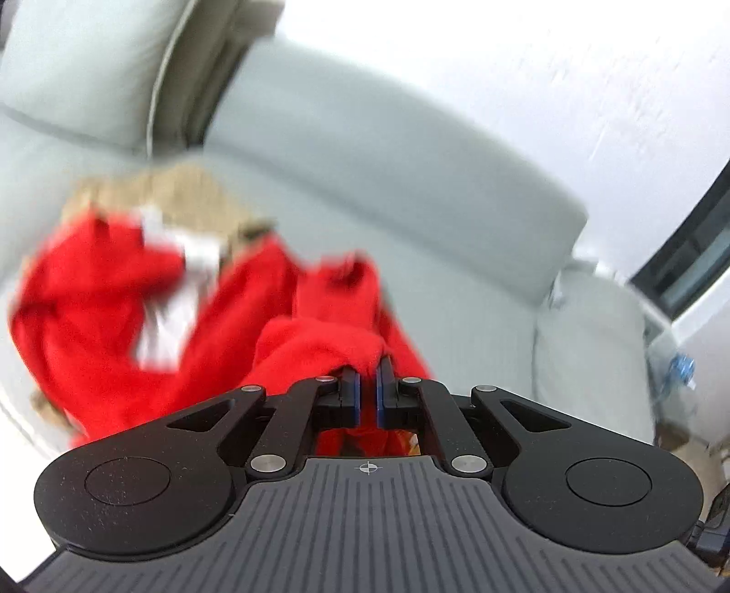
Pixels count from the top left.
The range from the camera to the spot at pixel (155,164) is 49.0 centimeters.
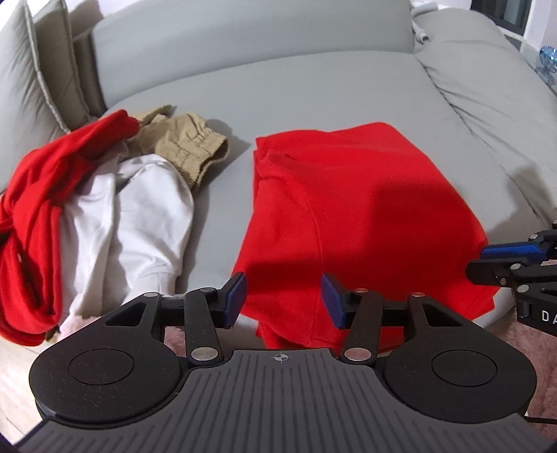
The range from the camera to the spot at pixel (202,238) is 25.6 centimeters.
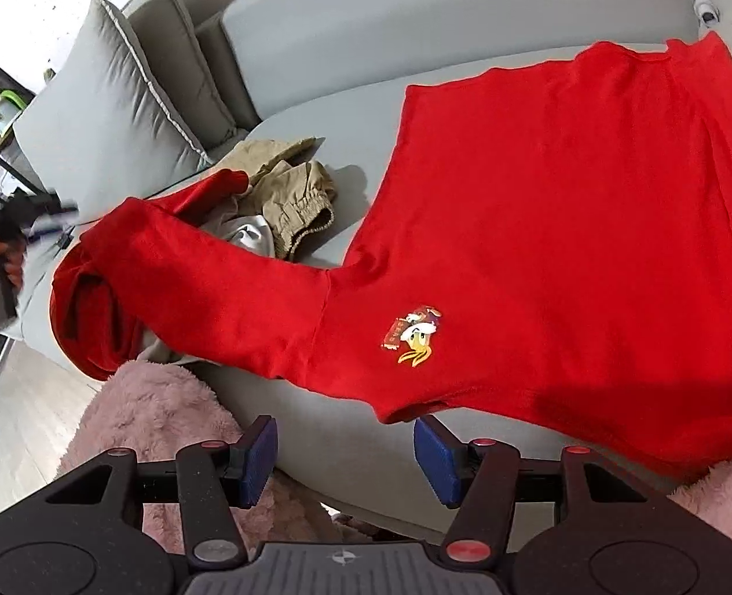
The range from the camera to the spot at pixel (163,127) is 75.4 centimeters.
